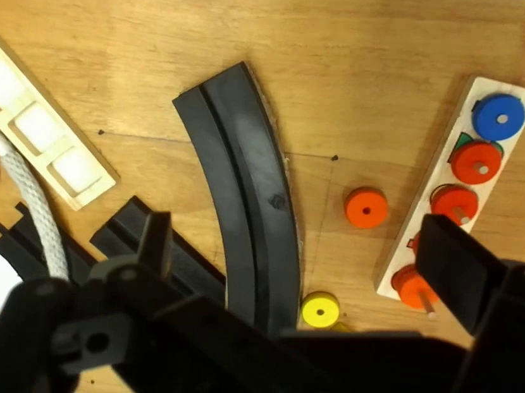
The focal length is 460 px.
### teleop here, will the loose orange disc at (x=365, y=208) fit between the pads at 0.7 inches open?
no

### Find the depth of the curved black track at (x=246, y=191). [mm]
393 millimetres

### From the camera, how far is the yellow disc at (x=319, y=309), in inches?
18 inches

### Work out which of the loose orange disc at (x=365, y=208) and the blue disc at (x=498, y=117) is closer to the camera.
the blue disc

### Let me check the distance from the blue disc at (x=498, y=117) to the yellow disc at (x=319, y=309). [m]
0.24 metres

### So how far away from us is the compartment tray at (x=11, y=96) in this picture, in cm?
42 centimetres

